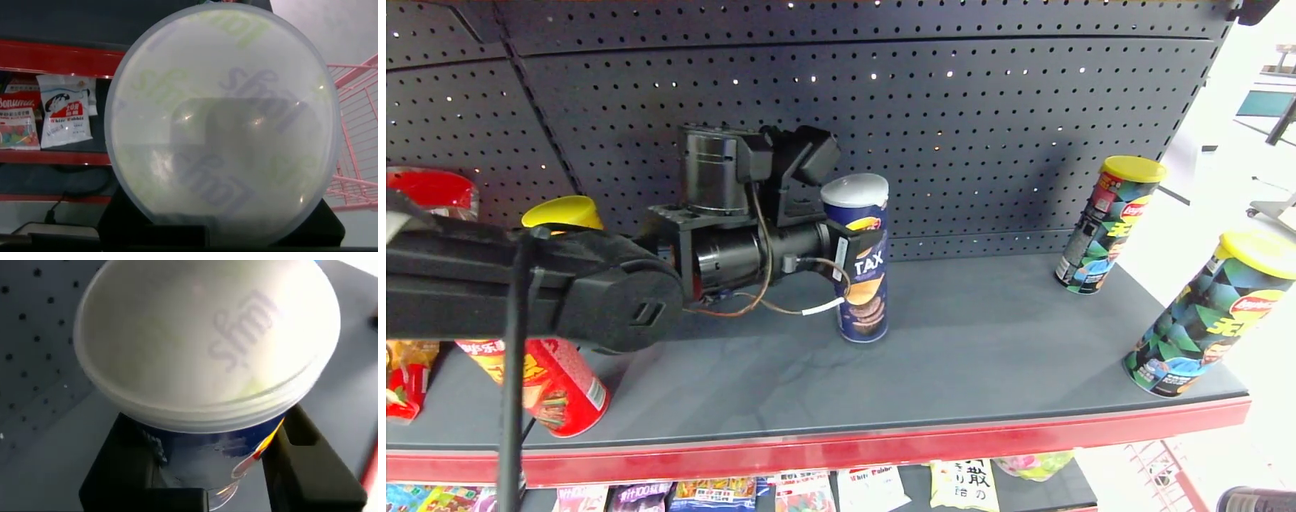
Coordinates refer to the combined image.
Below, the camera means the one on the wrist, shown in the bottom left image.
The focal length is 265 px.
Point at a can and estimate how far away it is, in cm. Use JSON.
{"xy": [206, 331], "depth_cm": 6.4}
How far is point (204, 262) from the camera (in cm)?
7.3
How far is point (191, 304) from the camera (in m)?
0.068
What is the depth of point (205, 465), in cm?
8.2
